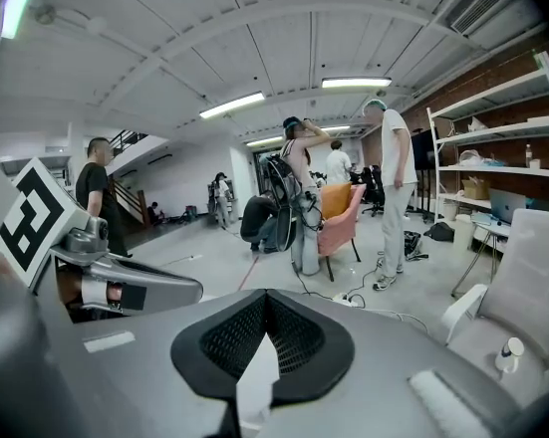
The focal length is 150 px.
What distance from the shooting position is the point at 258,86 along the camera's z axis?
2.15m

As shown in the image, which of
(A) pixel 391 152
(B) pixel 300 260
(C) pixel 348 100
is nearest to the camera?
(A) pixel 391 152

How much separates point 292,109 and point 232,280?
4.01 meters

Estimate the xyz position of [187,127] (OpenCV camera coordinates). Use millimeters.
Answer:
(-2222, -2358, 3162)

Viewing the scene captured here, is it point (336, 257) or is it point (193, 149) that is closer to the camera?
point (336, 257)

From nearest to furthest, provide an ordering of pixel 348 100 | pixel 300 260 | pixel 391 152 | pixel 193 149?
pixel 391 152 < pixel 300 260 < pixel 348 100 < pixel 193 149

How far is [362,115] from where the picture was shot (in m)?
3.81

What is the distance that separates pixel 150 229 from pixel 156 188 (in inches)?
77.61

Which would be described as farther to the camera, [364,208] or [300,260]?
[364,208]

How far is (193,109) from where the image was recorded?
2.45 m

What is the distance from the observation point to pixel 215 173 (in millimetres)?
4341

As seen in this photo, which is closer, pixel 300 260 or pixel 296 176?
pixel 296 176

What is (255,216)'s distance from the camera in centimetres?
201.1

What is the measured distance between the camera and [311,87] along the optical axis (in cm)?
234.3

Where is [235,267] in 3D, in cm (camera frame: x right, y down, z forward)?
(-49.6, 62.6, 185.4)

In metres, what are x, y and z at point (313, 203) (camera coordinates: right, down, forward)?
(0.335, -0.131, 1.271)

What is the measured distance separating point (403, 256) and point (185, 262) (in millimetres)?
2761

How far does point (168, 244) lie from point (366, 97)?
571.1 centimetres

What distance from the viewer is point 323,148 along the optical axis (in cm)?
506.1

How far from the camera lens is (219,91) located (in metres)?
2.07

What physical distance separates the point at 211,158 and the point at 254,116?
182.5 cm

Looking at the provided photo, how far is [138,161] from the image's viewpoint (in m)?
4.15

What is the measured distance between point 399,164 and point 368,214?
107.75 inches
